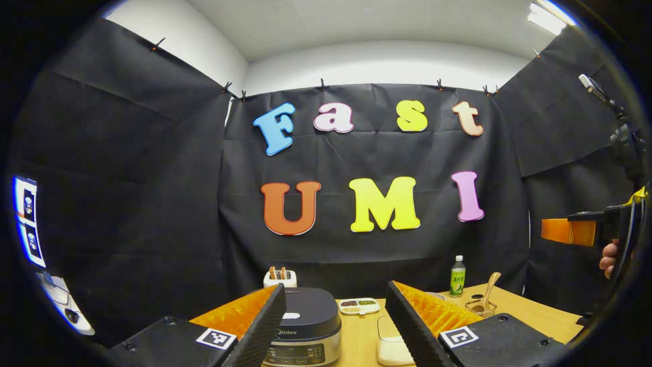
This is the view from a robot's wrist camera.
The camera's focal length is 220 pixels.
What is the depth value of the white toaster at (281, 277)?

27.0 in

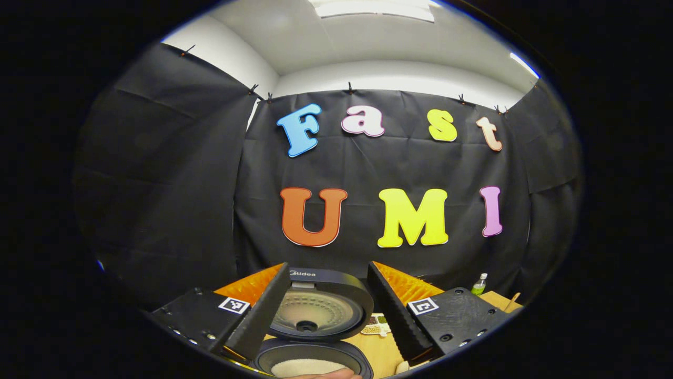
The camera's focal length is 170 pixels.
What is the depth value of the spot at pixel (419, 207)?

25.5 in

